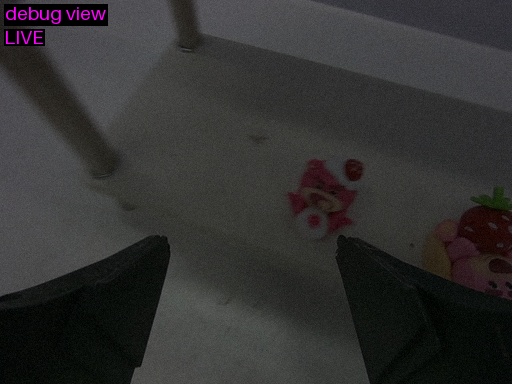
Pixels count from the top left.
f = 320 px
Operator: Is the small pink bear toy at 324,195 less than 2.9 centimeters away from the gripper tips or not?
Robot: nope
